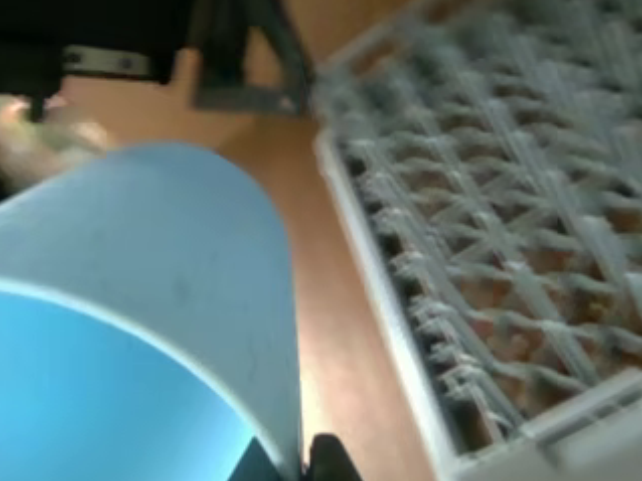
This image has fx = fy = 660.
Operator: In this picture, how far from the camera is point (166, 131)? Report lengths in millimeters.
Robot: approximately 912 mm
Operator: How big is the depth gap between point (500, 31) and point (592, 91)? Report lengths in millimeters.
Robot: approximately 103 mm
Operator: How far apart, point to point, are point (624, 95) and point (166, 131)? Report lengths in millimeters.
Robot: approximately 595 mm
Operator: Taking 240 mm as the threshold, is point (437, 335) beyond it from the camera? Reply YES or NO.
Robot: YES
Operator: What's the range from the camera to point (624, 95)? Report lengths in millimeters.
Robot: approximately 557 mm
